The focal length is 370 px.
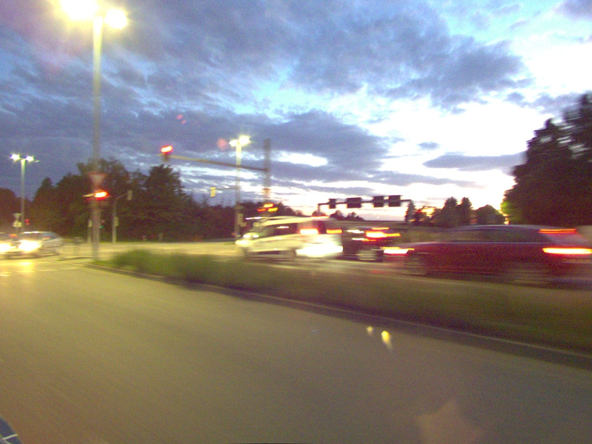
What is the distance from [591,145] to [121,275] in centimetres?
3465

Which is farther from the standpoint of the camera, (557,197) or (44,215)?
(44,215)

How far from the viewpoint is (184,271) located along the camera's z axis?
9.07 m

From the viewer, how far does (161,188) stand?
59.8 metres

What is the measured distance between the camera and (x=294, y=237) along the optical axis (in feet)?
46.8

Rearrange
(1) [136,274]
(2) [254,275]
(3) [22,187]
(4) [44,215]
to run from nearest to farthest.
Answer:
(2) [254,275] < (1) [136,274] < (3) [22,187] < (4) [44,215]

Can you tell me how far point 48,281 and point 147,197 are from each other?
5206 centimetres

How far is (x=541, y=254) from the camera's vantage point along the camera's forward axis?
8.81 m

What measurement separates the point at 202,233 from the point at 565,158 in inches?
2065

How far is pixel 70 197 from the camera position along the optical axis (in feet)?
210

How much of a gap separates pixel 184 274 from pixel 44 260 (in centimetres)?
1467

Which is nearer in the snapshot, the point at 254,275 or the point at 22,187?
the point at 254,275

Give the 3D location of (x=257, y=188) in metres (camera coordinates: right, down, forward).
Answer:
(-2.93, -2.42, 27.42)

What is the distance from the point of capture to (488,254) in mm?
9521

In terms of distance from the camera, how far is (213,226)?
67787mm

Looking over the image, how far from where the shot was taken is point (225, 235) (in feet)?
227

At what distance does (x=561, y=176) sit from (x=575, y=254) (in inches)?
1103

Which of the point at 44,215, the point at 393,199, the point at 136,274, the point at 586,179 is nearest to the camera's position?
the point at 136,274

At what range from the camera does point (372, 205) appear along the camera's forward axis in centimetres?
7545

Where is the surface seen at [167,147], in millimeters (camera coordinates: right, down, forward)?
(-7513, -4247, 21130)

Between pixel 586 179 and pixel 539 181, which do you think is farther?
pixel 539 181

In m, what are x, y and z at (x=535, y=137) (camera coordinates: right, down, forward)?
(22.57, -7.78, 36.44)

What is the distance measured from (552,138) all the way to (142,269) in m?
38.1
